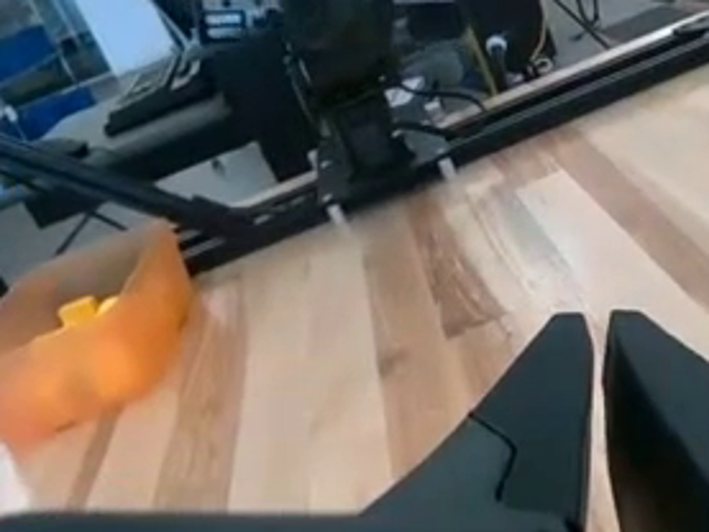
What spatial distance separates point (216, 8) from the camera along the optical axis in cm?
57.0

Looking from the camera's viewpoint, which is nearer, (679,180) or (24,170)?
(679,180)

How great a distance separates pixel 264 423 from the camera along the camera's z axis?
0.508 meters

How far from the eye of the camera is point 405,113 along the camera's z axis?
783 millimetres

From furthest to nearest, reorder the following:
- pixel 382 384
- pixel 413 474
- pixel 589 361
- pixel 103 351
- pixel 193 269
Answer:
pixel 193 269 > pixel 103 351 > pixel 382 384 > pixel 589 361 > pixel 413 474

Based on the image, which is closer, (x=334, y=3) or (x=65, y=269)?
(x=334, y=3)

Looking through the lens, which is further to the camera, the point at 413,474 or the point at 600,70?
the point at 600,70

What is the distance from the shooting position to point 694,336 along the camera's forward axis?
1.301 ft

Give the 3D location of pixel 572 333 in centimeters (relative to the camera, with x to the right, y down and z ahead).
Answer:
(2.6, 0.8, 9.7)

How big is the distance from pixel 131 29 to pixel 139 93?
3329mm

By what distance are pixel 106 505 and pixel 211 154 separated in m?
0.776

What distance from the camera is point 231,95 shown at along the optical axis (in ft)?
3.946

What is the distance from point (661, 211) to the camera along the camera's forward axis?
0.519m

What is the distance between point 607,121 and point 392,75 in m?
0.193

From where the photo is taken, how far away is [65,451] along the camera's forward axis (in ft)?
1.936

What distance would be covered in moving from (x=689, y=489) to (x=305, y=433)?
42.6cm

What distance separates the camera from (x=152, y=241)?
0.691 metres

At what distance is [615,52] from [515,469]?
2.643 feet

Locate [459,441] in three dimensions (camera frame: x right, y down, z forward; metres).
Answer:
(0.009, 0.015, 0.072)

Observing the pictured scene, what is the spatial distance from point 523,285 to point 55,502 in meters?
0.304

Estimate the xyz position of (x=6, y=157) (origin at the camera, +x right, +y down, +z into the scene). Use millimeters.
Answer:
(-263, -86, 701)

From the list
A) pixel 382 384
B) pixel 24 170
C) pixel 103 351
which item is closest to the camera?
pixel 382 384

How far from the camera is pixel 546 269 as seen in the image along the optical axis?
1.703 feet
